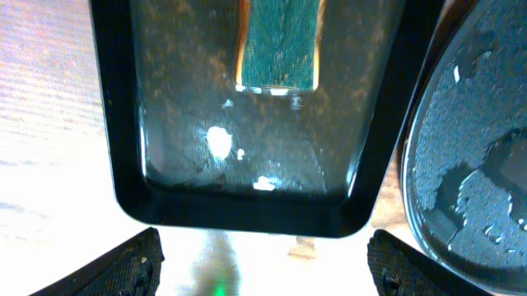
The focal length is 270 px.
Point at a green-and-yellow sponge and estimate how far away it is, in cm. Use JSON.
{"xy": [278, 45], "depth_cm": 15.9}
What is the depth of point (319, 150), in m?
0.217
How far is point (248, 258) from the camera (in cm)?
27.4
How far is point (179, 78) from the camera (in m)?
0.191
